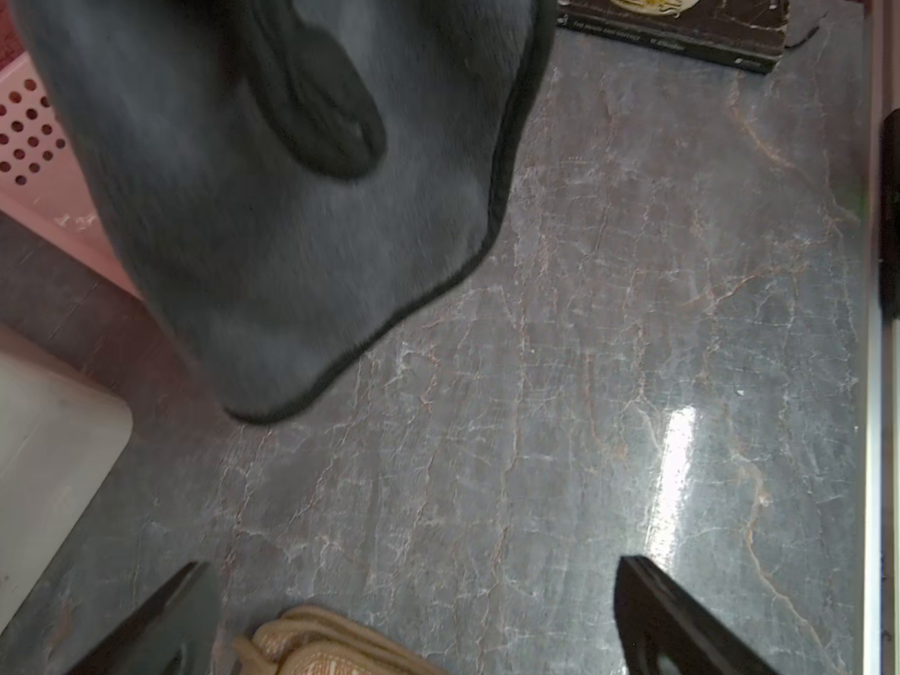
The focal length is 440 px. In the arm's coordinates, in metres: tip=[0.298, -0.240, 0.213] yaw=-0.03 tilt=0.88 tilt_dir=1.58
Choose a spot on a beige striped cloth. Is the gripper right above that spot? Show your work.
Beige striped cloth: at (324, 671)
Spot straight below the gripper: (431, 549)
Offset right in the image ≈ -0.060 m
Offset up in the image ≈ -0.057 m
Image right, in the arm's axes = (cos(yaw), sin(yaw)) = (cos(-0.03), sin(-0.03)) = (1.000, -0.030)
Image up, in the arm's axes = (-sin(yaw), cos(yaw)) = (0.030, 1.000)
Move = offset right × image right + offset up × image up = -0.060 × (1.000, -0.030) + (-0.057) × (0.030, 1.000) = (-0.062, -0.055) m
Target = tip + move = (0.298, -0.240) + (-0.062, -0.055) = (0.236, -0.295) m
Length of the move = √((-0.062)² + (-0.055)²) = 0.083 m
Lined up (within 0.02 m)? 0.083 ≥ 0.02, so no
